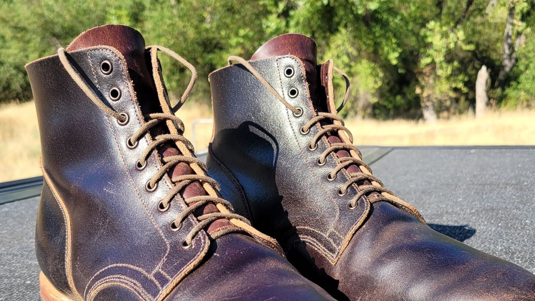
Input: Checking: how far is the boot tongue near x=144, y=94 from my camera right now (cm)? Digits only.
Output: 52.8
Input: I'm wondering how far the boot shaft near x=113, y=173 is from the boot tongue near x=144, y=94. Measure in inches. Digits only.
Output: 2.1
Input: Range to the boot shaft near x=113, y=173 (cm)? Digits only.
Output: 51.9
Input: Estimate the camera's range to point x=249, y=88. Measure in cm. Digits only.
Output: 63.2
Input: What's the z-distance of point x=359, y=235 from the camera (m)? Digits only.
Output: 0.588
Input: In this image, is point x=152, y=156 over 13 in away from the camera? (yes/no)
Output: Yes.
